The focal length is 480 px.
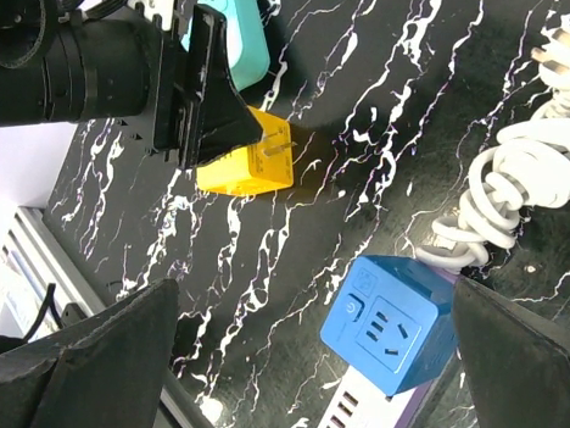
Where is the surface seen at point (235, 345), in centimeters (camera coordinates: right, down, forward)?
(-4.6, 12.3, 44.7)

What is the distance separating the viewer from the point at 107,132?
610 mm

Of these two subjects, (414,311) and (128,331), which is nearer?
(128,331)

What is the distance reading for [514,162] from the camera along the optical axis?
265 mm

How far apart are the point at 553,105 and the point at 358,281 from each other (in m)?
0.162

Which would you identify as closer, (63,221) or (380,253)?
(380,253)

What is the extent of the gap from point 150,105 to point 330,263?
0.612ft

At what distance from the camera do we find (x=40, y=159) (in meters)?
0.720

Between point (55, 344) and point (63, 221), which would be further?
point (63, 221)

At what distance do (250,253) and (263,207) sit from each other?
0.044 metres

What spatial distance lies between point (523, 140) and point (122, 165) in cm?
46.0

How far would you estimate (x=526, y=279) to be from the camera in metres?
0.297

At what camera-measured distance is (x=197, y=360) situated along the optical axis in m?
0.477

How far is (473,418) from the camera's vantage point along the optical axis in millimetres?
309

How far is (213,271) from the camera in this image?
473mm

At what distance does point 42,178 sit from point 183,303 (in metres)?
0.379

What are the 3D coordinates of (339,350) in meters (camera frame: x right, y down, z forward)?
(0.032, 0.079, 0.273)

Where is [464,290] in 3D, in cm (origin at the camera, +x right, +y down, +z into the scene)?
(5.2, 2.2, 13.3)

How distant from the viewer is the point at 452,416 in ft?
1.041

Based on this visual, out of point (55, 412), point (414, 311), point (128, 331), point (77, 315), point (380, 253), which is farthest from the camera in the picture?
point (77, 315)

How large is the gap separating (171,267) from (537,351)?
1.504ft

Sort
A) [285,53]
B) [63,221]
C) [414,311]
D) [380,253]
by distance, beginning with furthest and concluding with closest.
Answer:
[63,221] > [285,53] > [380,253] > [414,311]

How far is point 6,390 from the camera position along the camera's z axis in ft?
0.232
